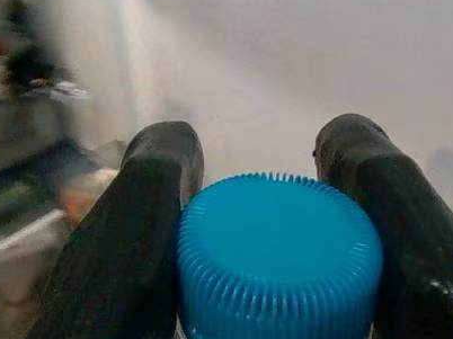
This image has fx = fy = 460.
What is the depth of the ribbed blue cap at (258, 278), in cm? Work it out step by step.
True span: about 2.7 cm
Edge pixels: (179, 278), (379, 278)
Span in the image = 379 - 179 = 200 px
Distance from the camera = focal length * true span / span in the image = 460 * 2.7 / 200 = 6.2 cm
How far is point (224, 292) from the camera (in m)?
0.06
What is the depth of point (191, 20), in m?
0.36
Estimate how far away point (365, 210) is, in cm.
7.1
